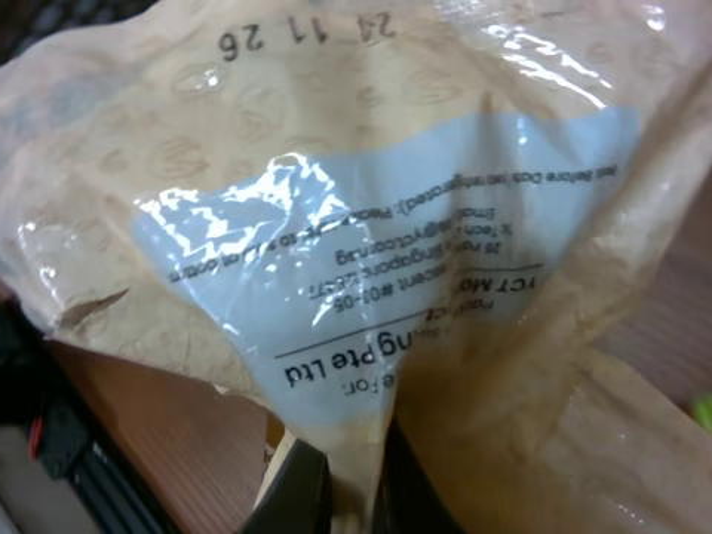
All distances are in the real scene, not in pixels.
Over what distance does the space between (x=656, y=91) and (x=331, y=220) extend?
0.066 m

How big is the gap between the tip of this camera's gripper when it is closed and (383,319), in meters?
0.029

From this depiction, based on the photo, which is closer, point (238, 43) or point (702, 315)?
point (238, 43)

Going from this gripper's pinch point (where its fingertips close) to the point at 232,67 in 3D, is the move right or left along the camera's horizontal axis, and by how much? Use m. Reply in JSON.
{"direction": "left", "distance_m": 0.024}

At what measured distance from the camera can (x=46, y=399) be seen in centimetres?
54.3

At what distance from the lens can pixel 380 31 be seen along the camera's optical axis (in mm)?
97

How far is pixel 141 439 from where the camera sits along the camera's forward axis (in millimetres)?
518

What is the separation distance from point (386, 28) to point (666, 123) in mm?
58

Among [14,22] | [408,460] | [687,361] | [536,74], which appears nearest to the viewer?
[408,460]

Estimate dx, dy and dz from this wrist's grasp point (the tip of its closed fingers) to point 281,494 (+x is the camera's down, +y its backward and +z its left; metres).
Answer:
(-0.004, 0.032, 0.009)

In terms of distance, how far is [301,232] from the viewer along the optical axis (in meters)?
0.081

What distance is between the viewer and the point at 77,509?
517 mm

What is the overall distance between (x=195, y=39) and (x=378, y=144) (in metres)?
0.048

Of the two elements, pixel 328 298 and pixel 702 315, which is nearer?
pixel 328 298

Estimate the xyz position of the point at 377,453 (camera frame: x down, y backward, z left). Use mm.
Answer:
(32, -82, -4)

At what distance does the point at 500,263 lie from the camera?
0.098 m

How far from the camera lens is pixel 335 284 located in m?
0.081

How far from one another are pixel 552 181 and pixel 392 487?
63mm

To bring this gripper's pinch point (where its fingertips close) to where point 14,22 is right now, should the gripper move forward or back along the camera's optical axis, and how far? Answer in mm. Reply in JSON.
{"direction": "forward", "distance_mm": 347}

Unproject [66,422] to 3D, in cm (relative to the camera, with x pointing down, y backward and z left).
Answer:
(17.4, -53.3, 32.5)

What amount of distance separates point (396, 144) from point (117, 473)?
21.58 inches

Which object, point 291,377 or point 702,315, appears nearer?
point 291,377

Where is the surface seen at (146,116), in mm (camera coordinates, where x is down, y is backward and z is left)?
(-31, -99, 44)

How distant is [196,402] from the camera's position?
503 mm

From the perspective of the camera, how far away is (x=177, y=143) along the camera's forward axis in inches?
3.74

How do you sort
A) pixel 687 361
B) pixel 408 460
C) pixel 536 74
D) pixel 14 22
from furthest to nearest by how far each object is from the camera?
pixel 14 22 > pixel 687 361 > pixel 536 74 > pixel 408 460

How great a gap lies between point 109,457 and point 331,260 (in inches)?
21.47
